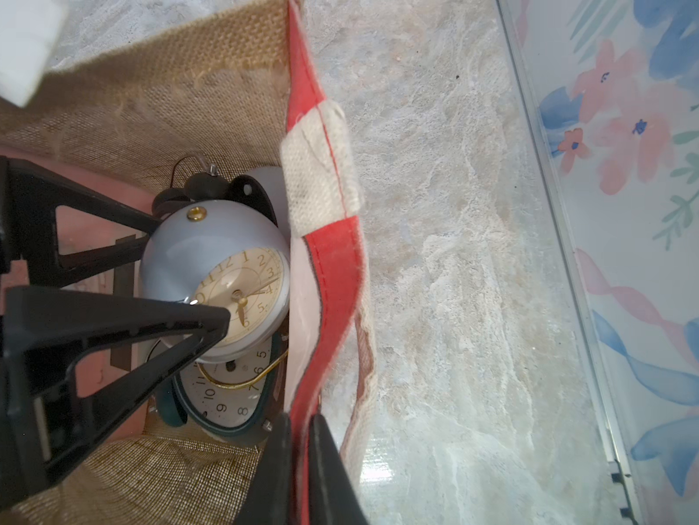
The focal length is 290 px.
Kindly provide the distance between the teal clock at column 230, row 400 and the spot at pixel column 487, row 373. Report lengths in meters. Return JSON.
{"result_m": 0.270}
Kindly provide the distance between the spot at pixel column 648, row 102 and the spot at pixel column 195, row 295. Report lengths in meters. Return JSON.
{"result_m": 0.417}
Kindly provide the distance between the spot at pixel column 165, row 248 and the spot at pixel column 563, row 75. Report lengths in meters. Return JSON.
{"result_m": 0.467}
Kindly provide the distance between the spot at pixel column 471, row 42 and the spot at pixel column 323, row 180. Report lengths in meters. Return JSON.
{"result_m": 0.417}
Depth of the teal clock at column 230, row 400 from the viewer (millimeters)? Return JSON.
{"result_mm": 196}
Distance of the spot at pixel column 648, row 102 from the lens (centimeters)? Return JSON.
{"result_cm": 31.2}
